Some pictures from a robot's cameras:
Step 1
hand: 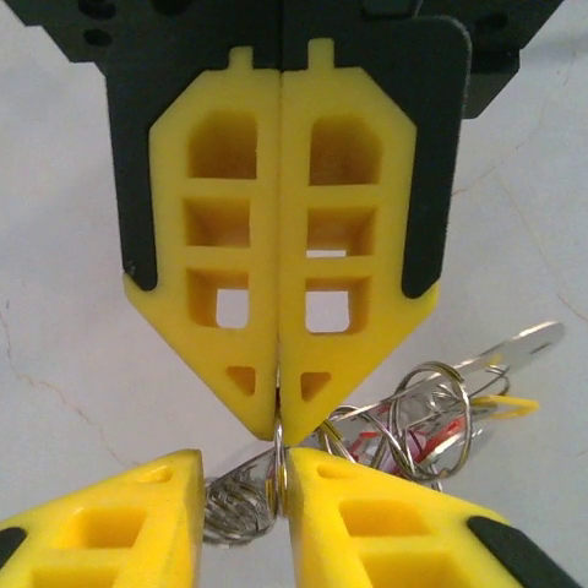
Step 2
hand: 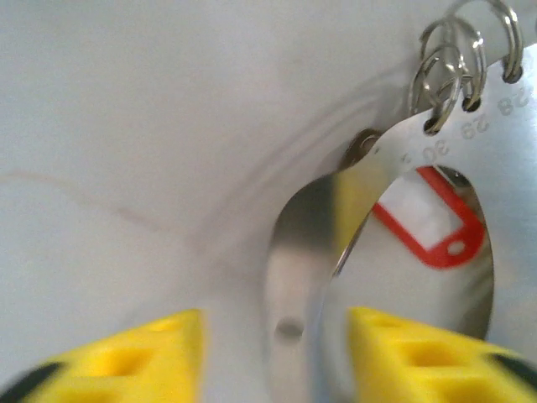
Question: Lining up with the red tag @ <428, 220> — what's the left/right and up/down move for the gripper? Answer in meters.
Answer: right 0.051 m, up 0.019 m

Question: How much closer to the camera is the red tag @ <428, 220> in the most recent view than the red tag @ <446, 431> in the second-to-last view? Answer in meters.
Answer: 0.136 m

